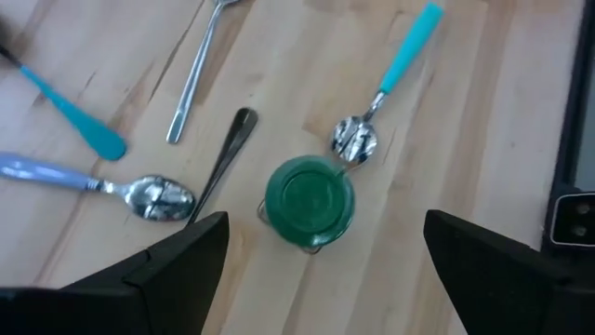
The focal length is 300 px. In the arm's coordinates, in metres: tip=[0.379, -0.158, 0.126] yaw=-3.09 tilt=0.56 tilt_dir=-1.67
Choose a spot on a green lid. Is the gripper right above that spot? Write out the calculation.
Green lid: at (309, 198)
Spot straight below the gripper: (316, 225)
Error right in the picture ≈ -0.003 m
Error up in the picture ≈ 0.012 m
Picture right, in the arm's axes = (cos(yaw), sin(yaw)) = (cos(-3.09), sin(-3.09)) = (-0.999, -0.052)
Picture up, in the arm's axes = (-sin(yaw), cos(yaw)) = (0.052, -0.999)
Move = error right × picture right + error up × picture up = -0.003 × (-0.999, -0.052) + 0.012 × (0.052, -0.999) = (0.004, -0.012) m
New position = tip + move = (0.379, -0.158) + (0.004, -0.012) = (0.383, -0.170) m
Distance to move = √(0.004² + (-0.012)²) = 0.013 m
Lined up (within 0.02 m)? 0.013 < 0.02, so yes
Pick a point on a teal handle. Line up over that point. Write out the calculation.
Teal handle: at (426, 22)
Spot straight below the gripper: (316, 225)
Error right in the picture ≈ 0.121 m
Error up in the picture ≈ 0.190 m
Picture right, in the arm's axes = (cos(yaw), sin(yaw)) = (cos(-3.09), sin(-3.09)) = (-0.999, -0.052)
Picture up, in the arm's axes = (-sin(yaw), cos(yaw)) = (0.052, -0.999)
Move = error right × picture right + error up × picture up = 0.121 × (-0.999, -0.052) + 0.190 × (0.052, -0.999) = (-0.111, -0.196) m
New position = tip + move = (0.379, -0.158) + (-0.111, -0.196) = (0.268, -0.354) m
Distance to move = √((-0.111)² + (-0.196)²) = 0.225 m
Lined up before moving (within 0.02 m)? 0.225 ≥ 0.02, so no
